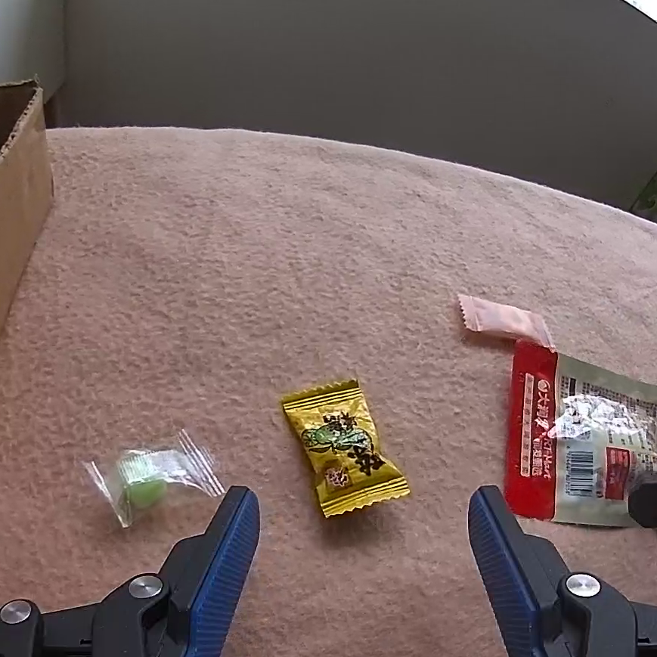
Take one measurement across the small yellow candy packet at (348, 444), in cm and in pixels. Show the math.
Actual size: about 2.3 cm
Edges: (310, 459), (376, 434)
Size in the image = sqrt((376 - 310)^2 + (459 - 434)^2) = 71 px
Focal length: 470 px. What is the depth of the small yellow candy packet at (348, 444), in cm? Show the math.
Distance from the camera = focal length * actual size / size in the image = 470 * 2.3 / 71 = 15.2 cm
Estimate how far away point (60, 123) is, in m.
0.541
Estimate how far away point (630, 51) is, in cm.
55.6
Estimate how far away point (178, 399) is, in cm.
14.8
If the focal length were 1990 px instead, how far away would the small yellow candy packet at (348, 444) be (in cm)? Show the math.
Distance from the camera = focal length * actual size / size in the image = 1990 * 2.3 / 71 = 64.5 cm
